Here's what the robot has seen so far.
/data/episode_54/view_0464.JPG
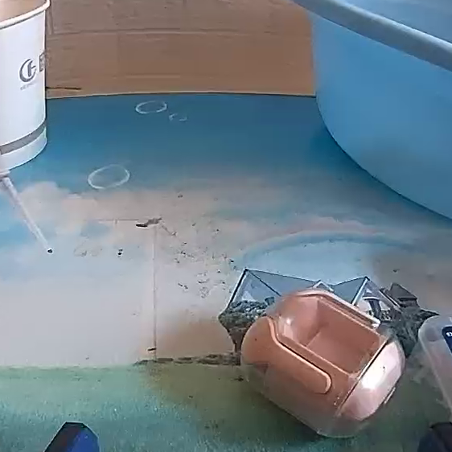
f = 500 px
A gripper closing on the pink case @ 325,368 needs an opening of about 4.6 cm.
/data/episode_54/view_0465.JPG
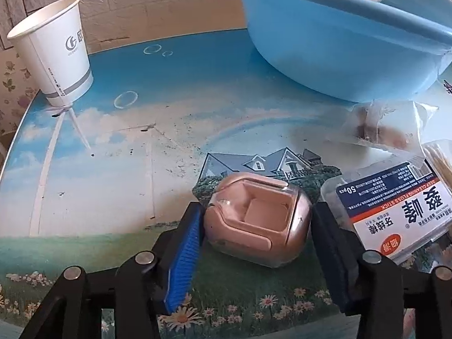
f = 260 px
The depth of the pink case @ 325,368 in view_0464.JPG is 14.0 cm.
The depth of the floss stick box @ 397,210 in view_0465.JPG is 11.2 cm.
